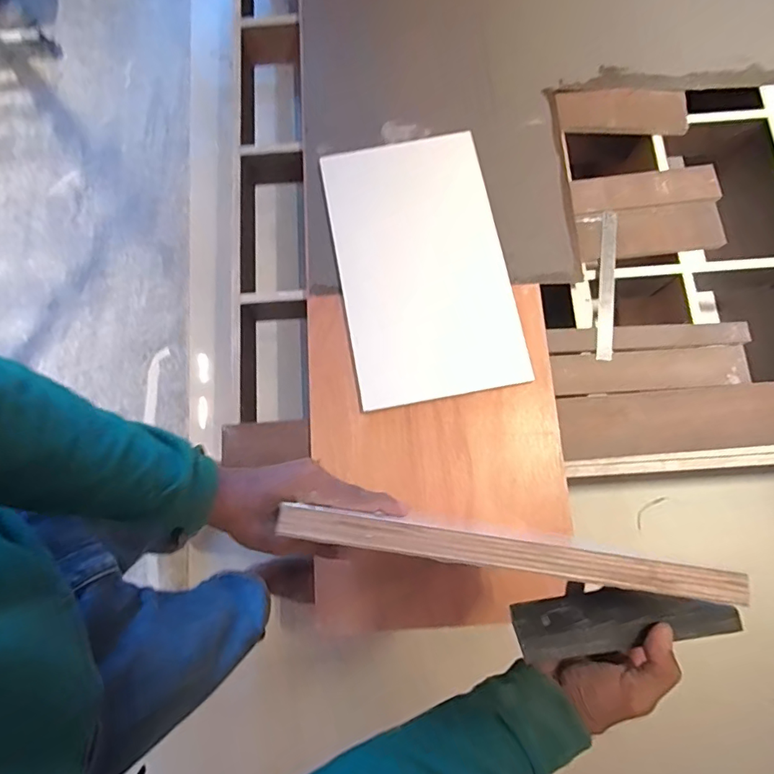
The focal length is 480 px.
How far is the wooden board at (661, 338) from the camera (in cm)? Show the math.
Edges: (548, 342), (750, 332)
Actual size ~ 39.6 cm
Apparent size = sqrt((750 - 548)**2 + (342 - 332)**2) = 202 px
Distance from the camera = focal length * actual size / apparent size = 480 * 39.6 / 202 = 94.1 cm
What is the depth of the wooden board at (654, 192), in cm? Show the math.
Edges: (571, 200), (718, 181)
Actual size ~ 31.2 cm
Apparent size = sqrt((718 - 571)**2 + (200 - 181)**2) = 148 px
Distance from the camera = focal length * actual size / apparent size = 480 * 31.2 / 148 = 101.2 cm
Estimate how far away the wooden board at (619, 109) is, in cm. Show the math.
Edges: (554, 110), (687, 113)
Actual size ~ 29.2 cm
Apparent size = sqrt((687 - 554)**2 + (113 - 110)**2) = 133 px
Distance from the camera = focal length * actual size / apparent size = 480 * 29.2 / 133 = 105.4 cm
